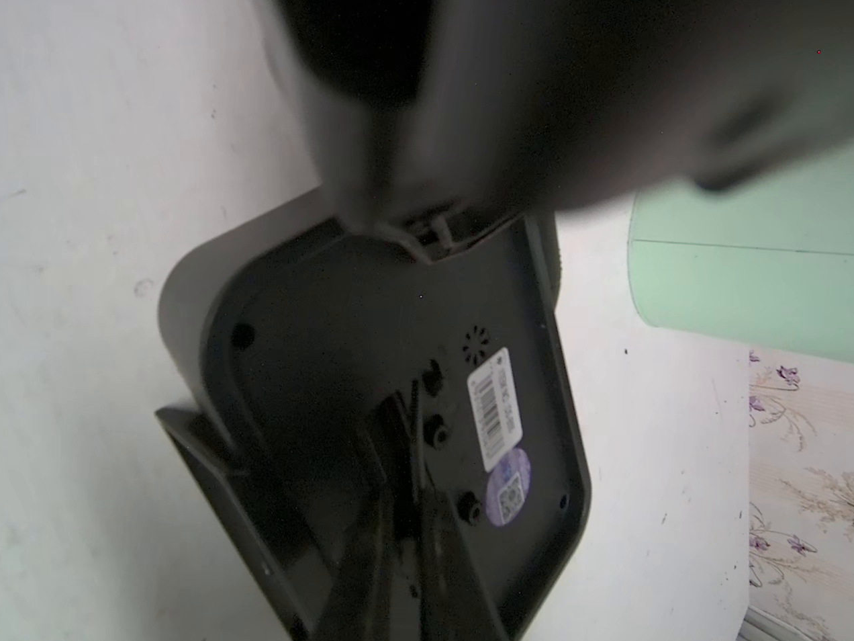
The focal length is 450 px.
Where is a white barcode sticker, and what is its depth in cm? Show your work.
Location: (491, 385)
Endpoints: (486, 361), (504, 454)
Apparent size = √((504 - 486)² + (454 - 361)²) = 95 px
Real size ≈ 3.0 cm
Distance = focal length · real size / apparent size = 450 · 3.0 / 95 = 14.2 cm
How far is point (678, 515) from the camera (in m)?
0.358
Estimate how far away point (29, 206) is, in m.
0.092
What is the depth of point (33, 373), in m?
0.094
